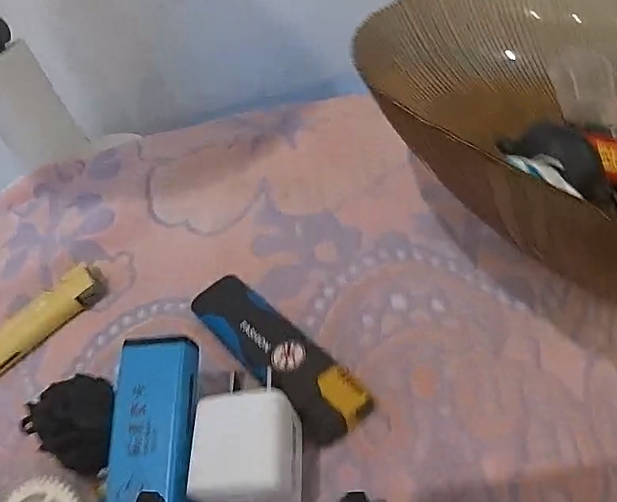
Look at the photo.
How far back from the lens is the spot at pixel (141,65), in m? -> The distance between the lens and the spot at pixel (141,65) is 0.337 m.
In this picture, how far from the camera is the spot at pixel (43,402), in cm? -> The camera is separated from the spot at pixel (43,402) by 14.1 cm.
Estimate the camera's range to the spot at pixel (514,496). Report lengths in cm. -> From the viewpoint of this photo, the spot at pixel (514,496) is 11.3 cm away.
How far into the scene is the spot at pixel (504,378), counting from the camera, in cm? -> The range from the camera to the spot at pixel (504,378) is 14.2 cm.
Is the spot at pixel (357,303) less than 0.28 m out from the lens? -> Yes.
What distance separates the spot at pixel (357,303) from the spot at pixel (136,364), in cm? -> As the crow flies, the spot at pixel (357,303) to the spot at pixel (136,364) is 8.2 cm.
